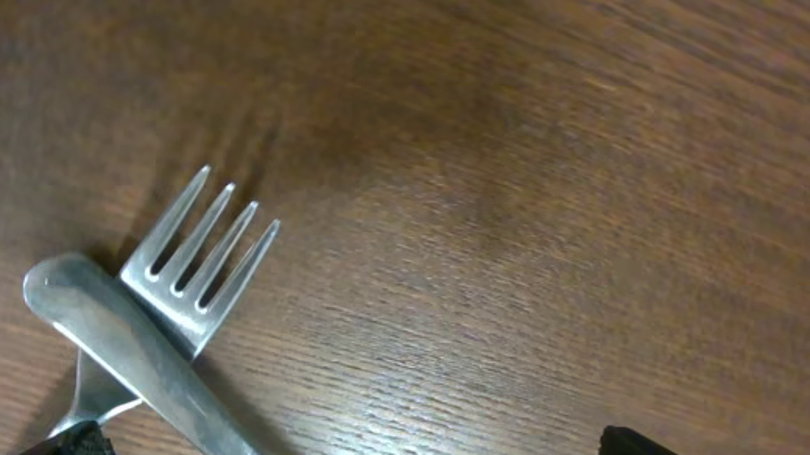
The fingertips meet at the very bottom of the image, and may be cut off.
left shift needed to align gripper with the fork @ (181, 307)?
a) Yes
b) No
a) Yes

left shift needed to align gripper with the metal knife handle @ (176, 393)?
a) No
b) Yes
b) Yes

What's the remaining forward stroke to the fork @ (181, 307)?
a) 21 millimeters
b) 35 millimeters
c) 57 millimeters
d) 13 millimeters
b) 35 millimeters

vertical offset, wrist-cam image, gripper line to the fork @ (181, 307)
up by 11 millimeters

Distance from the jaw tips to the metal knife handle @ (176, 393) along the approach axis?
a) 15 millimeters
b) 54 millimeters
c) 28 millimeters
c) 28 millimeters

